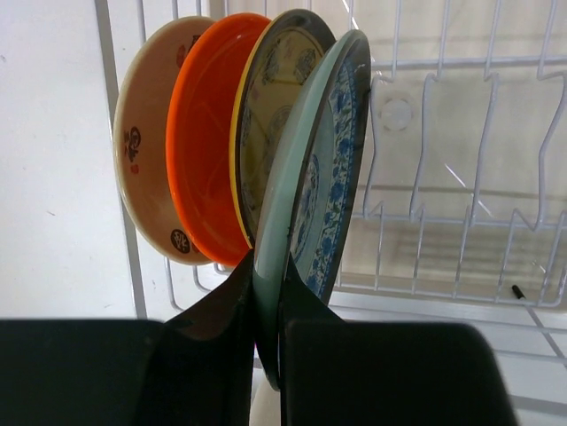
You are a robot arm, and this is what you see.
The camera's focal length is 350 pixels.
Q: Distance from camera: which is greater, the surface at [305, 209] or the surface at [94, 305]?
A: The surface at [94, 305]
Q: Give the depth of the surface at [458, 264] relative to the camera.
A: 28.9 cm
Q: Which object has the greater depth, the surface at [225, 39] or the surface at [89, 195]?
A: The surface at [89, 195]
